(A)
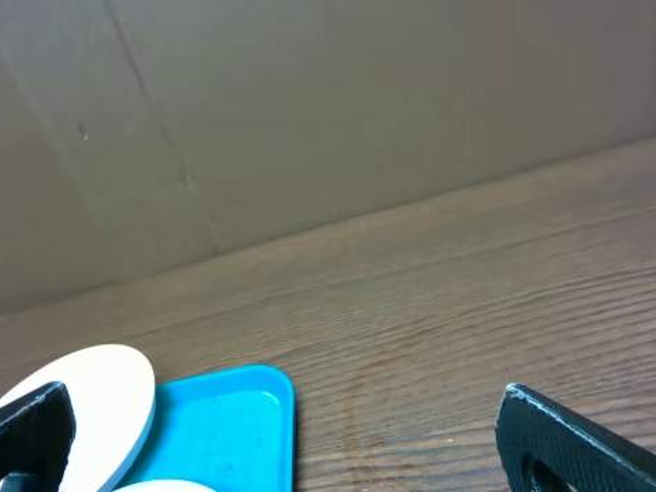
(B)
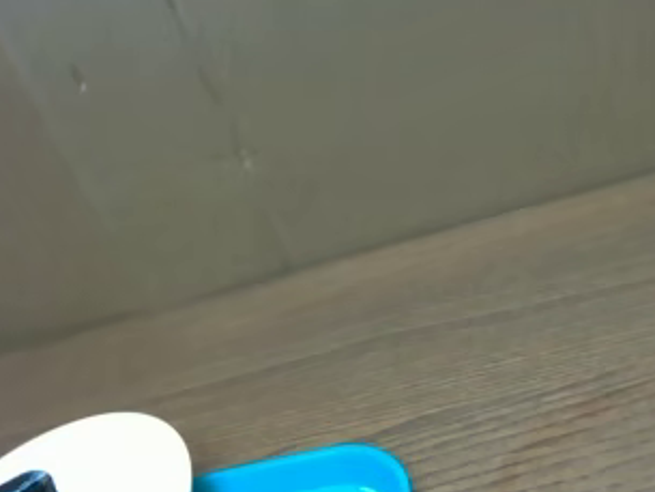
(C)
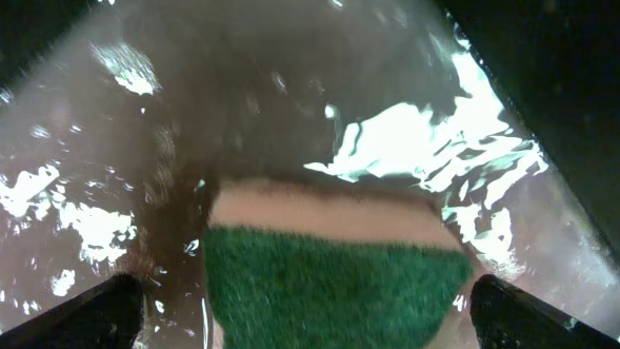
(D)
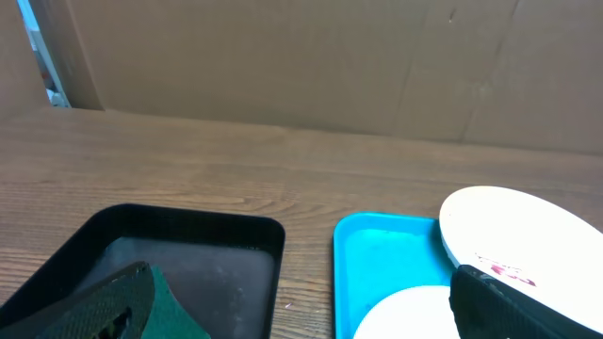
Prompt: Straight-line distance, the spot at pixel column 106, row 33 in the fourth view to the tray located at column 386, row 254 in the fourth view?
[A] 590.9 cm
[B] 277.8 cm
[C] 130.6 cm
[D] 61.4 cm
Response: D

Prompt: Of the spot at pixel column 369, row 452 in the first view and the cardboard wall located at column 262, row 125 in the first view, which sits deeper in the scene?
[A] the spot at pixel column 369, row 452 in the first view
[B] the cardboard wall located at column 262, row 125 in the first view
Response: B

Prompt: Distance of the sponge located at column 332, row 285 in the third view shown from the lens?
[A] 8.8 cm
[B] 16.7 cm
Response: A

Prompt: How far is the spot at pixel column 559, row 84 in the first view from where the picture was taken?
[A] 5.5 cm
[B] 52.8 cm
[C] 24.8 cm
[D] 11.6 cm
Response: B

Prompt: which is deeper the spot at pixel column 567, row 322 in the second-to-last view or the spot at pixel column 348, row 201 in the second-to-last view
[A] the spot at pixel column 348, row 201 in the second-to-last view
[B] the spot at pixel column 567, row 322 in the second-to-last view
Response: A

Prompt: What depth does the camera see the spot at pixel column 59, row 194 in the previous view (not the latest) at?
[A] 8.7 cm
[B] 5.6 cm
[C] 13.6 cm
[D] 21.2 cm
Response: A

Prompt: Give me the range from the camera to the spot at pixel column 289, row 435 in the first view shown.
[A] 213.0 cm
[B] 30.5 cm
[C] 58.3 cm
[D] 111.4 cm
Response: B

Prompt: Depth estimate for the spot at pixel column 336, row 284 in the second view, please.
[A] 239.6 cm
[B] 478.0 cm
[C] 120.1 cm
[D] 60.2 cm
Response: D

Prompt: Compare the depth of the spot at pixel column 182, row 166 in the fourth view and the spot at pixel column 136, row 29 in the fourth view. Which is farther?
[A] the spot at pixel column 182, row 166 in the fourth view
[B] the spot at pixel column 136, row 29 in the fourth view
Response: B

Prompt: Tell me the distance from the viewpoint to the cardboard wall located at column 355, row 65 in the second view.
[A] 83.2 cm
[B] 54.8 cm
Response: B

